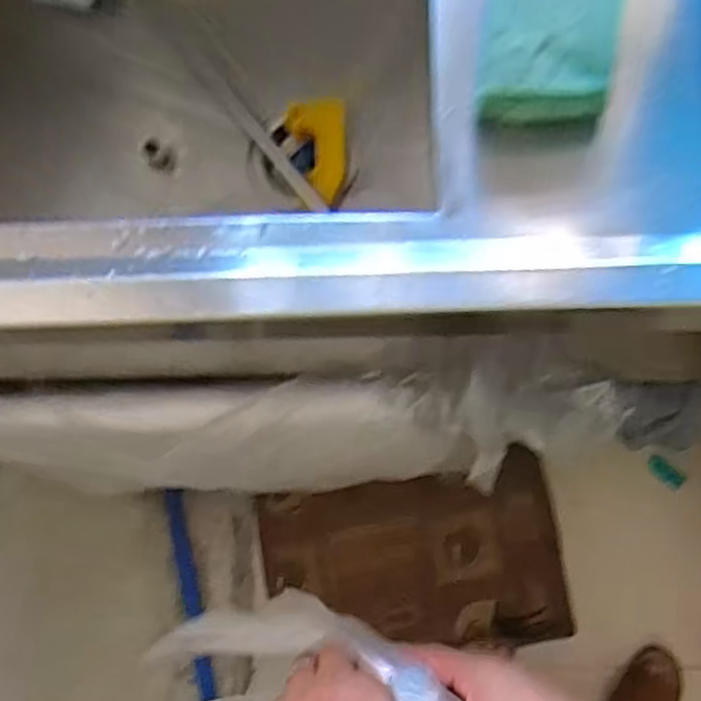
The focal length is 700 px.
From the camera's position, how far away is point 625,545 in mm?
1124

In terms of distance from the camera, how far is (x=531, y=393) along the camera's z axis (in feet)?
2.302

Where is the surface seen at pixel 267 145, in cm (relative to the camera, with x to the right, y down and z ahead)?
(-7.7, -18.9, 79.5)

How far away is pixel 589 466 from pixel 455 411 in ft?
1.724

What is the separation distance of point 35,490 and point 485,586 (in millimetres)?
709

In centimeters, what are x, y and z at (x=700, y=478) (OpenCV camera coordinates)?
(59.4, 22.3, 111.2)

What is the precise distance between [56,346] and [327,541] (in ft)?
1.965

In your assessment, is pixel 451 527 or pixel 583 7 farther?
pixel 451 527

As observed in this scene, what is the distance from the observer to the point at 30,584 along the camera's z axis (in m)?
1.030

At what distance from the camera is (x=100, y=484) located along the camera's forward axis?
1.107 m

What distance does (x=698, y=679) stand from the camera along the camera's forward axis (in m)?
1.061

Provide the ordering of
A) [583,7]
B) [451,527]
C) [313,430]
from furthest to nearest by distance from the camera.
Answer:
[451,527], [313,430], [583,7]

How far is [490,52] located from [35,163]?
80.0cm

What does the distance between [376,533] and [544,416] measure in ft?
1.855

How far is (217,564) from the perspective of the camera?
115.1cm

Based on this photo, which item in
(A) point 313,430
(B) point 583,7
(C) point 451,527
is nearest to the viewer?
(B) point 583,7

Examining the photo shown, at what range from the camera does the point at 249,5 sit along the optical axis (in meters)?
0.839

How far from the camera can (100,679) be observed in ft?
3.509

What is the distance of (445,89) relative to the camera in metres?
0.373

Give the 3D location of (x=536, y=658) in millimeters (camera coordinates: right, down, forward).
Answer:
(316, 528, 1079)

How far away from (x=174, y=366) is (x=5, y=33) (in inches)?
18.04

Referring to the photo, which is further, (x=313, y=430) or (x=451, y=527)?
(x=451, y=527)
